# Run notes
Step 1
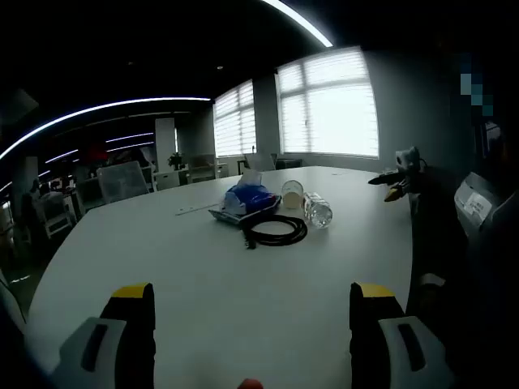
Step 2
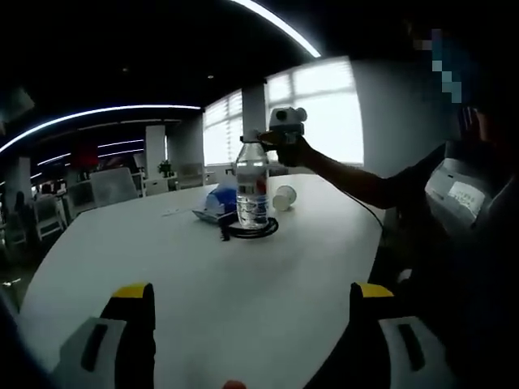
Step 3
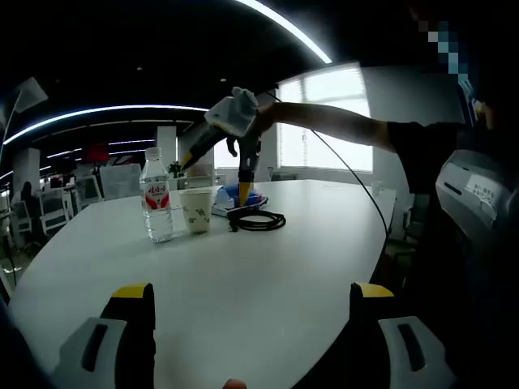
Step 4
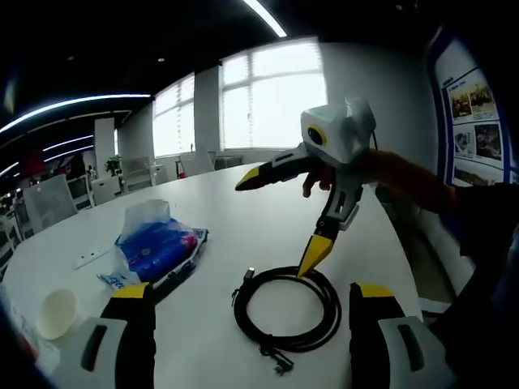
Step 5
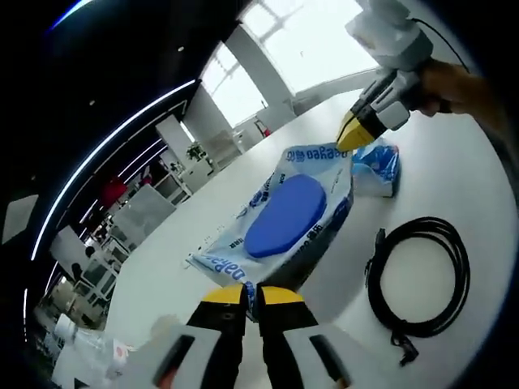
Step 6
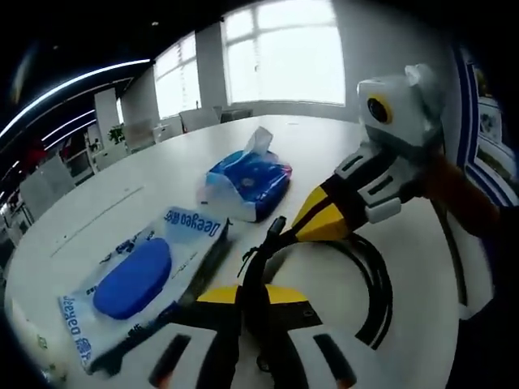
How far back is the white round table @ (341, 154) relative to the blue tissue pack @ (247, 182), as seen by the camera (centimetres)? 17.7
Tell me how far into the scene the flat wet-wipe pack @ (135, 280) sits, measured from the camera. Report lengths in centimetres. 11.6
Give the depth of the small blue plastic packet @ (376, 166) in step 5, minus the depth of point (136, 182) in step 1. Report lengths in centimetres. -98.1
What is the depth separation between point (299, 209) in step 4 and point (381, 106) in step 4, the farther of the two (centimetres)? 86.3
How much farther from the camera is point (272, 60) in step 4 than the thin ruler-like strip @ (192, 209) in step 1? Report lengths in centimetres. 133.7
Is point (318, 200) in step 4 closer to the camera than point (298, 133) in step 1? yes
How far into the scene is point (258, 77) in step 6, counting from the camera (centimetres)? 190.8
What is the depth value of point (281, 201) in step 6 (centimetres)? 23.7
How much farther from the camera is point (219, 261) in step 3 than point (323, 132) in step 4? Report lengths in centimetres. 8.6
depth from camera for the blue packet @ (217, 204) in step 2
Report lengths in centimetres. 46.7
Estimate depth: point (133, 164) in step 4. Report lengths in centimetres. 200.9
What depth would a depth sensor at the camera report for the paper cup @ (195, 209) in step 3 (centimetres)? 32.8
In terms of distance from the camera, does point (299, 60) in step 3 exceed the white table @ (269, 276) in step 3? yes
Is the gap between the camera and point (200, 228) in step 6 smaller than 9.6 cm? no
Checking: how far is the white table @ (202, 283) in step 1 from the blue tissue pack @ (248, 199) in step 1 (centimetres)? 25.9
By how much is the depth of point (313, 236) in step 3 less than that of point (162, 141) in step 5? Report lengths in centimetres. 487.9
